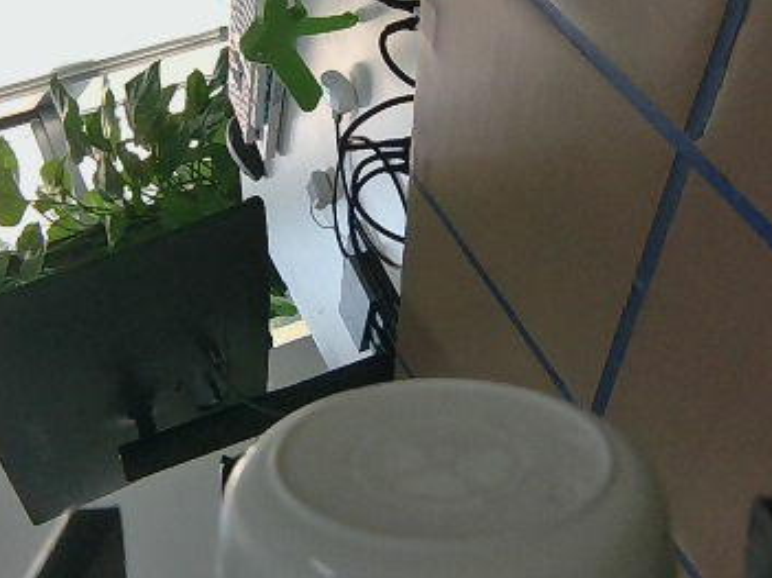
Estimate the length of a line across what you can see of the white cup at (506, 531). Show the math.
Real size ≈ 5.9 cm
Endpoints: (221, 531), (667, 531)
Apparent size = 667 - 221 = 446 px
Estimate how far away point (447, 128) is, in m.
0.69
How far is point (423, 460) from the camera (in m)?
0.14
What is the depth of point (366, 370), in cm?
113.4
